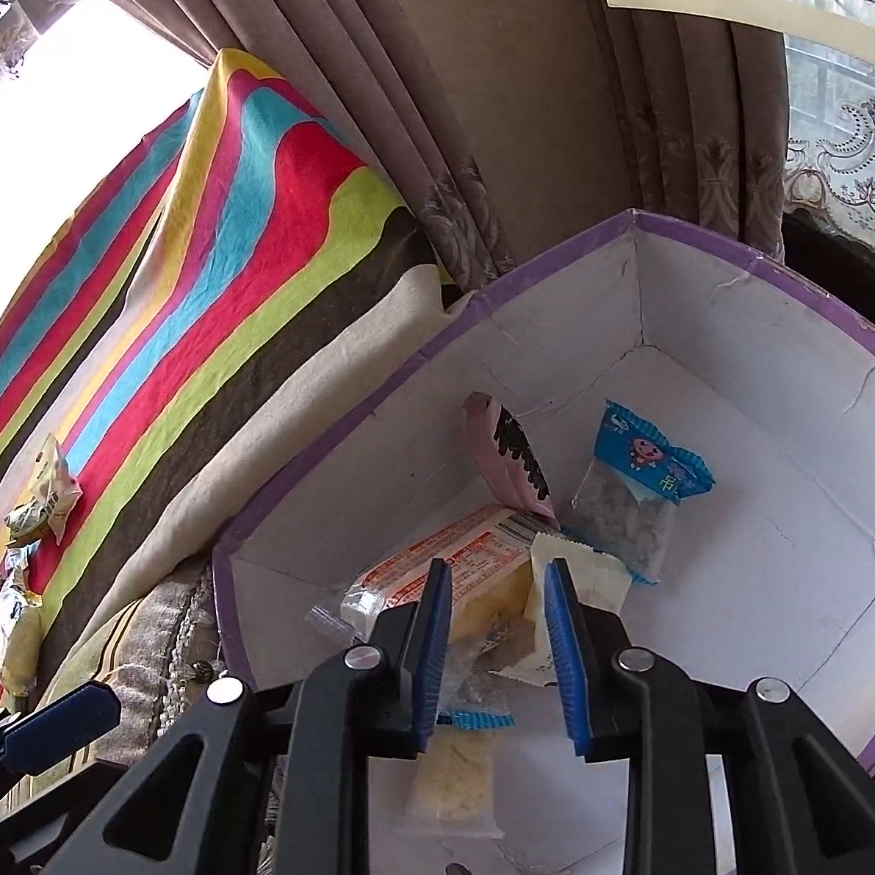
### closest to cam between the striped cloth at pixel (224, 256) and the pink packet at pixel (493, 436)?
pink packet

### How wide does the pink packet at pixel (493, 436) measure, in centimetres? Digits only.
2.9

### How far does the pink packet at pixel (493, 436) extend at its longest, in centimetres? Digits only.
7.3

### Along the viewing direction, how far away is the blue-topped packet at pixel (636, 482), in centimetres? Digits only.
23.0

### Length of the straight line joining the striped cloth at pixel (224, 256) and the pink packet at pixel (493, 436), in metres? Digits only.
0.268

